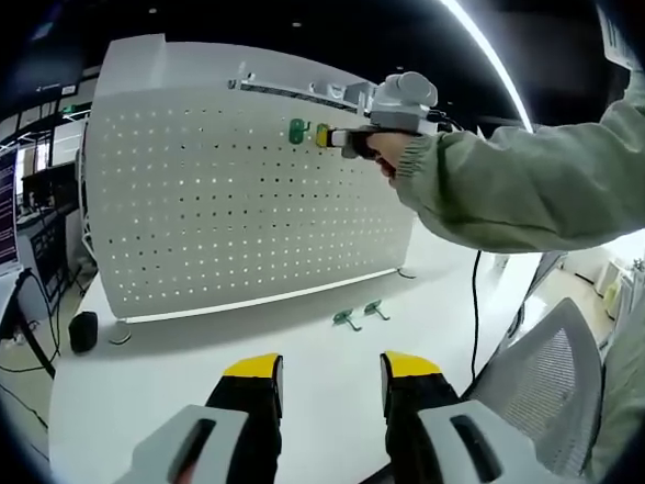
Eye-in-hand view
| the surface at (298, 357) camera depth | 0.307 m. |
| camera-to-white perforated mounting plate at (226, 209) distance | 0.335 m. |
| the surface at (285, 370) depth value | 0.280 m. |
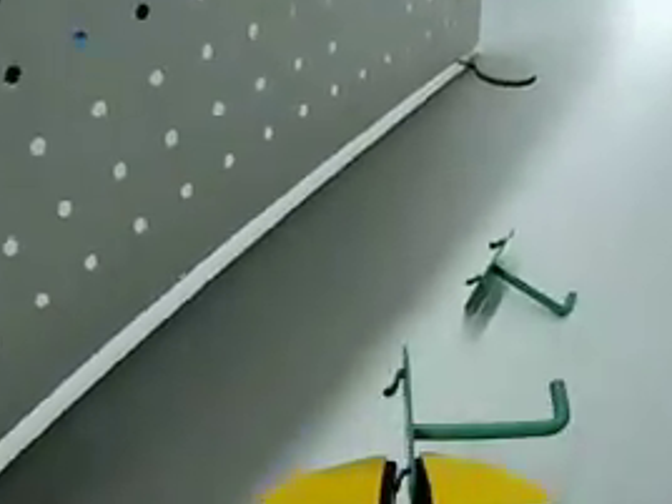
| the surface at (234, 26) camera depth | 0.197 m. |
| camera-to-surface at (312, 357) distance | 0.210 m. |
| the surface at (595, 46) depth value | 0.424 m. |
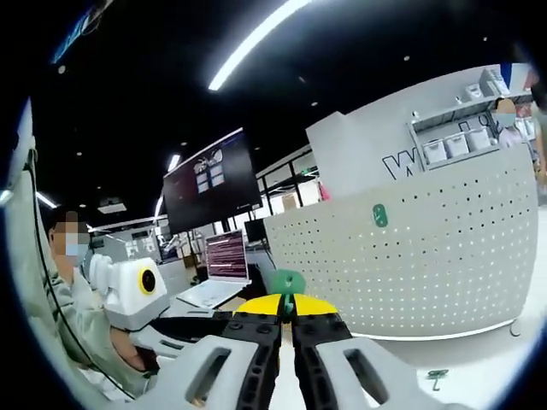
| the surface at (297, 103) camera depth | 2.379 m. |
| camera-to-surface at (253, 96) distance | 2.073 m. |
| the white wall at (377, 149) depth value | 2.381 m. |
